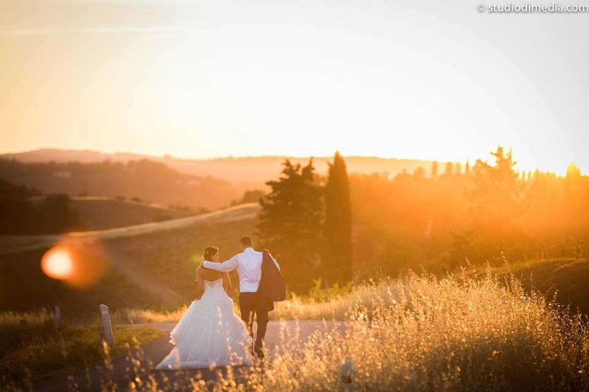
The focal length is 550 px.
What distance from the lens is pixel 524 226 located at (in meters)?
34.8

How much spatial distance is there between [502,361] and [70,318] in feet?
151

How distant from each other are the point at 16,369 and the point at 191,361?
510 cm

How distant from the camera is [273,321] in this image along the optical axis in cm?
1947

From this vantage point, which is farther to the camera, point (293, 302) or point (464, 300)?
point (293, 302)

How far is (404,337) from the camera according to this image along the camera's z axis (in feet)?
34.0

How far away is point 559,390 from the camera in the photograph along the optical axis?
941 centimetres

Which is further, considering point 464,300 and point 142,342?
point 142,342

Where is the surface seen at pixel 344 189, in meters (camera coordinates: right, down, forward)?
(5.35, -0.69, 59.16)

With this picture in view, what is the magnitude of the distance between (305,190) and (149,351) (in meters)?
38.8

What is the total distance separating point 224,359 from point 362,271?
5149cm

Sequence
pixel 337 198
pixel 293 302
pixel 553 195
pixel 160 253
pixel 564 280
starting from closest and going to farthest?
pixel 564 280 < pixel 293 302 < pixel 553 195 < pixel 337 198 < pixel 160 253

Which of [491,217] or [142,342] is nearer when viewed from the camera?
[142,342]

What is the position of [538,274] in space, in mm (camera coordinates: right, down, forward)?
(7732, 2474, 17469)

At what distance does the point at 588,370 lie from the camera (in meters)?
9.70

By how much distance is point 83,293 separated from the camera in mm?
60656

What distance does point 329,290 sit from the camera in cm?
2530

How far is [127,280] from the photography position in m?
64.8

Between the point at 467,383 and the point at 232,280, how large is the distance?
53.6 meters

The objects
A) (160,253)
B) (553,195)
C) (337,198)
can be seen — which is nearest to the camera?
(553,195)

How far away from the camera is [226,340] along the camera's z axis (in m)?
11.8

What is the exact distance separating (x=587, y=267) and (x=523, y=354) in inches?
310

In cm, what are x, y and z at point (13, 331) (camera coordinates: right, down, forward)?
(-1347, 648, 2645)
